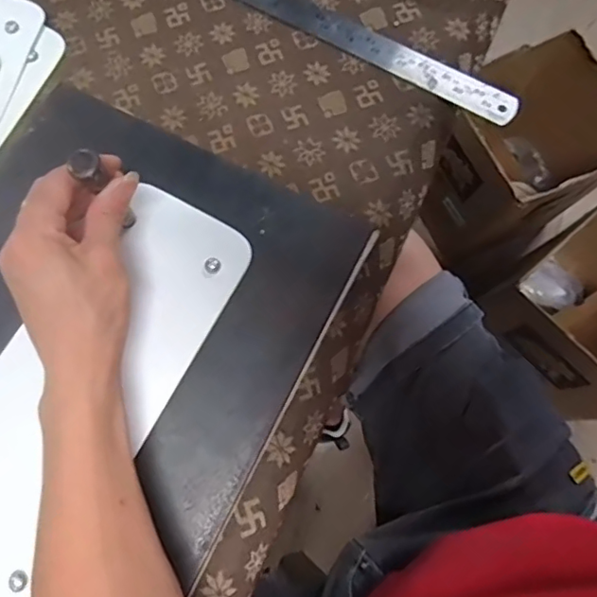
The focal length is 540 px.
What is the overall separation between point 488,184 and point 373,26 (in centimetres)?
55.9

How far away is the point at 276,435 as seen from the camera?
0.38 meters

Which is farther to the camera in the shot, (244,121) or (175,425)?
(244,121)

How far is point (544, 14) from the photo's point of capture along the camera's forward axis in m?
1.49

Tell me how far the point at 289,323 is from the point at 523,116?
92.5 cm

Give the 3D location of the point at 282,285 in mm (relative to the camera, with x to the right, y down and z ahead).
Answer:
(-13, -10, 393)

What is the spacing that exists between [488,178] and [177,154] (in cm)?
67.1

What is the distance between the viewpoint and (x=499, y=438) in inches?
20.06

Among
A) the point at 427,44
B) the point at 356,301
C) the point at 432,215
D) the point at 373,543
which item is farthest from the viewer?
the point at 432,215

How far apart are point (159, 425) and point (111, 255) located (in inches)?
4.75

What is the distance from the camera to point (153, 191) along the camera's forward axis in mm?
401

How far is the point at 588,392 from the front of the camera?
896 millimetres

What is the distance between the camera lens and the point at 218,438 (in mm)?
368

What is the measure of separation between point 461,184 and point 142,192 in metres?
0.74

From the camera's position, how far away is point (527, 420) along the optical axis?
53.1 centimetres

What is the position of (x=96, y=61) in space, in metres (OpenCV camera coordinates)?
(-0.177, -0.207, 0.439)

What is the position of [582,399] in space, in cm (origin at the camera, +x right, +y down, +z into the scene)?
(43.6, 15.3, 92.4)

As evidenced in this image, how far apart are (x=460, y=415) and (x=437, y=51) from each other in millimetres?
320

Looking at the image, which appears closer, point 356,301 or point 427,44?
point 356,301

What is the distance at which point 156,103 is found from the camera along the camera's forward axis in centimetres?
43.2

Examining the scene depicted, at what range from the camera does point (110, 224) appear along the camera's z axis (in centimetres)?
32.8

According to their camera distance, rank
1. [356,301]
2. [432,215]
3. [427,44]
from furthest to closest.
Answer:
[432,215], [427,44], [356,301]

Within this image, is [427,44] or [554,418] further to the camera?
[554,418]
